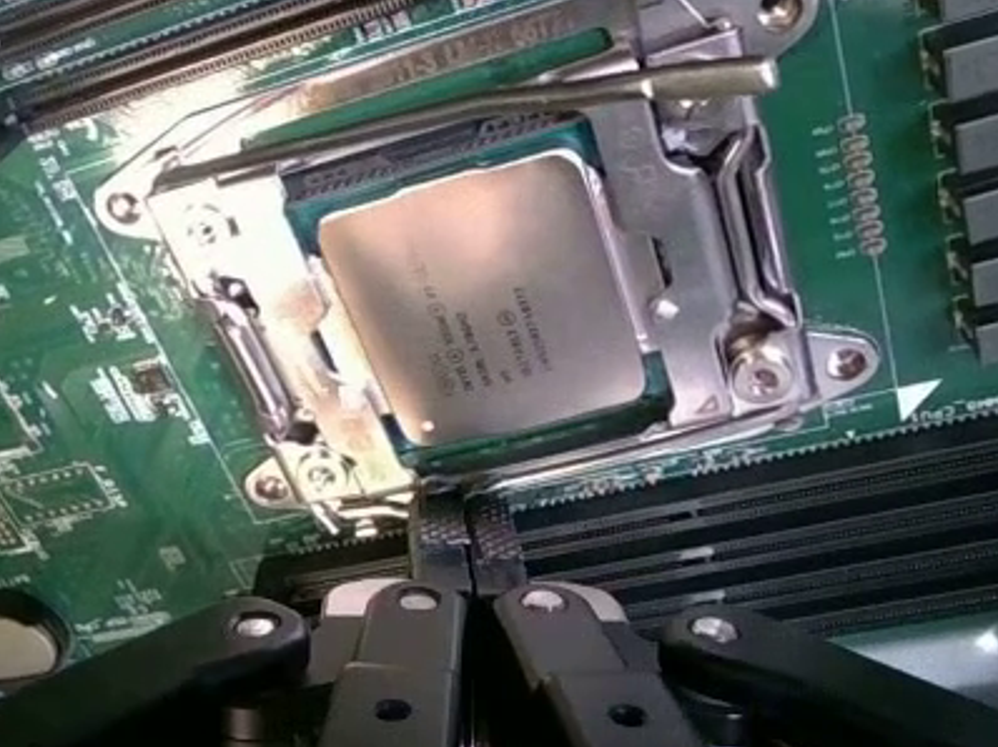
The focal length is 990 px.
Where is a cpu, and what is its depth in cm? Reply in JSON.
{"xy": [497, 294], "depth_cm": 13.9}
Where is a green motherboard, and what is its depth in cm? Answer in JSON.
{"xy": [81, 444], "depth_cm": 17.2}
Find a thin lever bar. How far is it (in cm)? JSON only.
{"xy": [583, 91], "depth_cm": 12.7}
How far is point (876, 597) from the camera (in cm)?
16.5
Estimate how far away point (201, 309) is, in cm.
15.0
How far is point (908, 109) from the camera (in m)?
0.129
